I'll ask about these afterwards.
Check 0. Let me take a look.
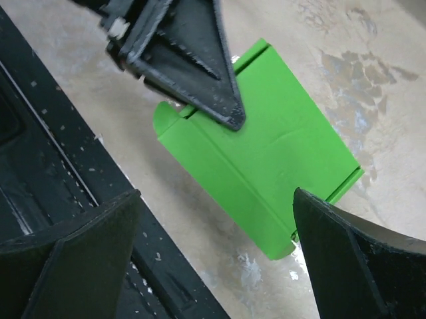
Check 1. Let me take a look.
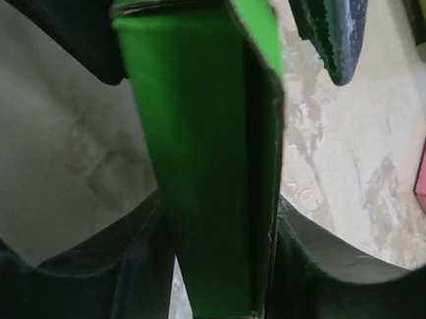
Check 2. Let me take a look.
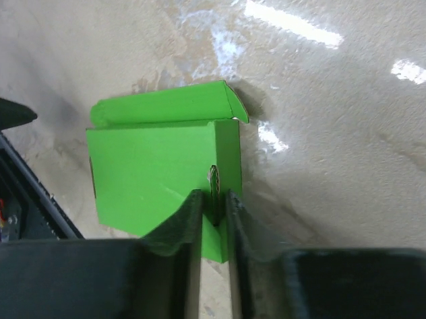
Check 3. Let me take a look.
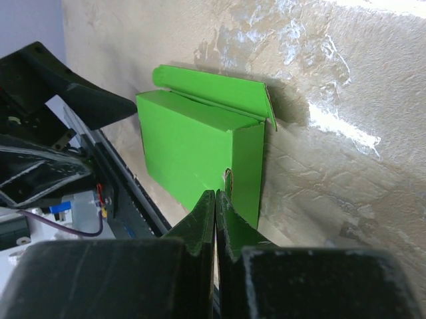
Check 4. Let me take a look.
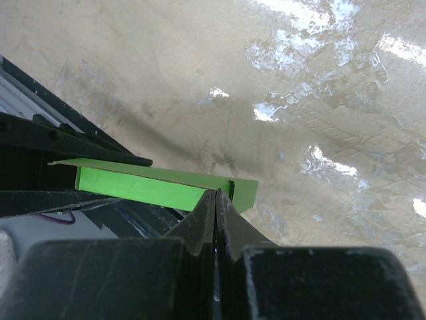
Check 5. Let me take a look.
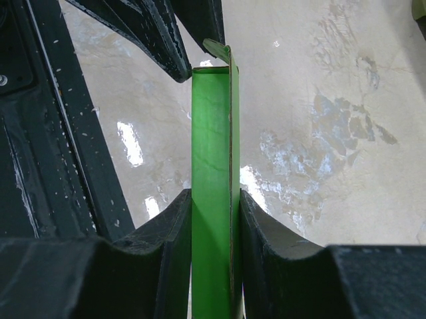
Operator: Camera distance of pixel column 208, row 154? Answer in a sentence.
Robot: The estimated depth of pixel column 208, row 154 from the camera is 12.9 centimetres.
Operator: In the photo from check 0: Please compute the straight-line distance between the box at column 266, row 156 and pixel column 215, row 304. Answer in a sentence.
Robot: A string stretched from the box at column 266, row 156 to pixel column 215, row 304 would measure 15.3 centimetres.
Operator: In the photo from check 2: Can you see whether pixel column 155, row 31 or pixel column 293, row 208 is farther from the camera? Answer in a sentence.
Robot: Looking at pixel column 155, row 31 and pixel column 293, row 208, the one further back is pixel column 155, row 31.
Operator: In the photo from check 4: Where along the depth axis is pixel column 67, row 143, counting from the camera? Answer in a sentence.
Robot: Pixel column 67, row 143 has a depth from the camera of 21.1 centimetres.
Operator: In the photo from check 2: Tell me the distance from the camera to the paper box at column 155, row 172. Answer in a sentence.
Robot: The paper box at column 155, row 172 is at a depth of 16.6 centimetres.
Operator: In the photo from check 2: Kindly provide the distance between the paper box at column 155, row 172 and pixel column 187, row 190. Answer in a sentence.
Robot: In the real scene, the paper box at column 155, row 172 and pixel column 187, row 190 are separated by 2.7 centimetres, point to point.
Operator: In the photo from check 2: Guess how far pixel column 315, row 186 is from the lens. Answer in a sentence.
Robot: Pixel column 315, row 186 appears at a camera distance of 13.4 centimetres.
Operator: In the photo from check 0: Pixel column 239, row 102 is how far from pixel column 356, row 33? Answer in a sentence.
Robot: The direct distance between pixel column 356, row 33 and pixel column 239, row 102 works out to 24.3 centimetres.
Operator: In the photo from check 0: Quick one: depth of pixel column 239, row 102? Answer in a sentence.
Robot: The distance from the camera to pixel column 239, row 102 is 17.9 centimetres.
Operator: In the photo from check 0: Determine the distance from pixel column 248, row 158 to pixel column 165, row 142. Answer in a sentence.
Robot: Pixel column 248, row 158 and pixel column 165, row 142 are 6.0 centimetres apart.
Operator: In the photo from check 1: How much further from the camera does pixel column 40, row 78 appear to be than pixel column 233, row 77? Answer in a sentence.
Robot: The range offset of pixel column 40, row 78 beyond pixel column 233, row 77 is 9.6 centimetres.
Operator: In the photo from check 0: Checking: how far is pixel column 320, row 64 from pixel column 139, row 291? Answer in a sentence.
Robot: Measured point to point, pixel column 320, row 64 and pixel column 139, row 291 are 31.2 centimetres apart.
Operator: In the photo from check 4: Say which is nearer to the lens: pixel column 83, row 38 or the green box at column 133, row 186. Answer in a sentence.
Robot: Out of pixel column 83, row 38 and the green box at column 133, row 186, closest to the camera is the green box at column 133, row 186.
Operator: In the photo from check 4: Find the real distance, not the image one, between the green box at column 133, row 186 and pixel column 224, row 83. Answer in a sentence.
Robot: Measured in 3D, the distance from the green box at column 133, row 186 to pixel column 224, row 83 is 14.7 centimetres.
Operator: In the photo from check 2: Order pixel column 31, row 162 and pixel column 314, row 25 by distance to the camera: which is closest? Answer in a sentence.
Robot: Depth-wise, of pixel column 31, row 162 and pixel column 314, row 25, the nearer is pixel column 314, row 25.
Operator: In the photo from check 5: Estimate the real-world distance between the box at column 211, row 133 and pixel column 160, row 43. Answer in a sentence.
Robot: distance from the box at column 211, row 133 to pixel column 160, row 43 is roughly 4.7 centimetres
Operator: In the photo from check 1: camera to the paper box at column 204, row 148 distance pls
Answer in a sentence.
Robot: The range from the camera to the paper box at column 204, row 148 is 8.0 centimetres.
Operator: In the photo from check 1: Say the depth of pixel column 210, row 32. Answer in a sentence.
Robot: The distance from the camera to pixel column 210, row 32 comes out to 6.3 centimetres.
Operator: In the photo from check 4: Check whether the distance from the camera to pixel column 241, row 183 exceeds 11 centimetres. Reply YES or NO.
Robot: YES
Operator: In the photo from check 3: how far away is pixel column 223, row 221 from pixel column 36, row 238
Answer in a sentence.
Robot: As the crow flies, pixel column 36, row 238 to pixel column 223, row 221 is 321.0 centimetres.
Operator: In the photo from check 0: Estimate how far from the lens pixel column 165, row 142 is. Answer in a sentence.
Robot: The distance from the camera to pixel column 165, row 142 is 18.4 centimetres.
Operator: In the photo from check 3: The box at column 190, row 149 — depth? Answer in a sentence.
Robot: The box at column 190, row 149 is at a depth of 17.9 centimetres.
